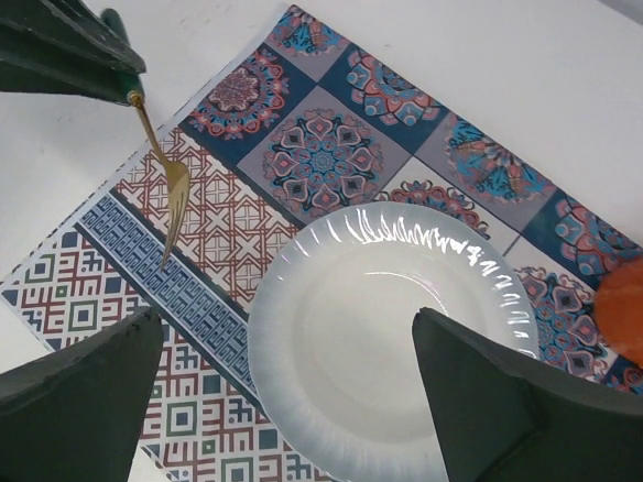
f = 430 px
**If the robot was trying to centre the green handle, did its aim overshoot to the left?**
no

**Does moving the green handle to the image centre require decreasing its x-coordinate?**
no

